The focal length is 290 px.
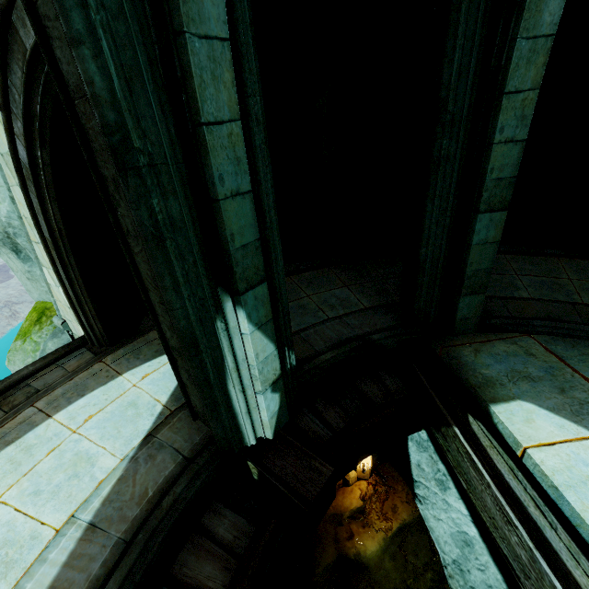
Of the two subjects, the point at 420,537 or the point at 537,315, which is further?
the point at 420,537

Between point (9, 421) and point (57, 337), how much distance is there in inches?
123

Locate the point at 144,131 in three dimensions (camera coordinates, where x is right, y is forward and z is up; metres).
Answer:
(-0.90, 1.77, 0.98)

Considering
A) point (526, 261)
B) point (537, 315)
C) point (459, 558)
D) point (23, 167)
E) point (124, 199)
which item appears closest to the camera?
point (124, 199)

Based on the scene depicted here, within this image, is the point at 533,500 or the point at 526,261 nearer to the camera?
the point at 533,500

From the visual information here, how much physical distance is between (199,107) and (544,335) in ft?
17.8

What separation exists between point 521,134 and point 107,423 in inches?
236

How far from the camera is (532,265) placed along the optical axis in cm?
626

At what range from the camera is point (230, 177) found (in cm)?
209

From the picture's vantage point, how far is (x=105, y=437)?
3.59 metres

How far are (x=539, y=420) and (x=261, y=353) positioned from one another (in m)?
3.21

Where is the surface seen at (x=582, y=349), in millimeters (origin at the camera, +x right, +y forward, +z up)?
(4063, 4160, -774)

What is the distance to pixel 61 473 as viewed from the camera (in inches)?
128

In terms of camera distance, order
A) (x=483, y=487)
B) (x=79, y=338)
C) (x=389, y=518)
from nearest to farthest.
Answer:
(x=483, y=487) < (x=79, y=338) < (x=389, y=518)

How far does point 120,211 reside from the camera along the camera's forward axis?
7.69 feet

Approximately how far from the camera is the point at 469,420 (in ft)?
11.7

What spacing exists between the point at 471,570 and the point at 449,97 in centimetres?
568

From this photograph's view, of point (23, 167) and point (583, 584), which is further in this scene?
point (23, 167)

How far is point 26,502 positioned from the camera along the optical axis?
9.89 ft

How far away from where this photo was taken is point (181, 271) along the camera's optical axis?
222 centimetres

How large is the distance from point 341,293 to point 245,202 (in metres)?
4.06

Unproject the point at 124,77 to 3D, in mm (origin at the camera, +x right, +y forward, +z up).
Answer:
(-946, 1642, 1208)

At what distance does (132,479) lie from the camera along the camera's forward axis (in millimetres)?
3104
